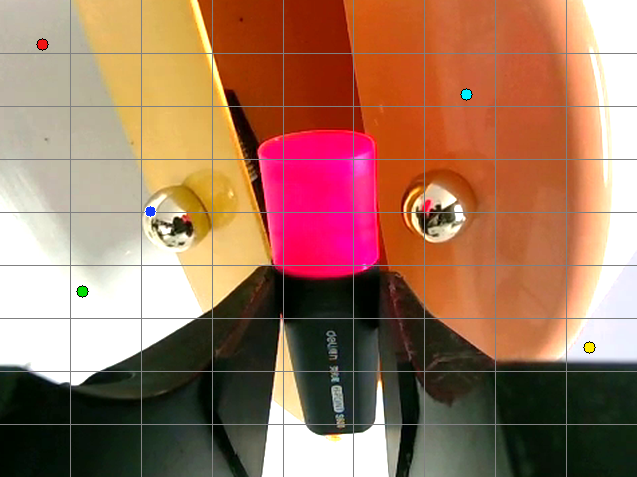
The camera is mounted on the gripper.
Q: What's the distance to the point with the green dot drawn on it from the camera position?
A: 31.7cm.
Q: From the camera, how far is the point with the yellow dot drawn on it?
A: 66.1cm.
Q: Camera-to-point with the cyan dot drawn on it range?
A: 14.0cm.
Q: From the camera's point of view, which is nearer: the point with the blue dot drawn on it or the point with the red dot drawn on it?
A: The point with the blue dot drawn on it.
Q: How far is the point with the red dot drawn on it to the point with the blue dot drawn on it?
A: 14.6cm.
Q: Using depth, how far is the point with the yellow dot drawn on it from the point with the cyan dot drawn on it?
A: 63.2cm.
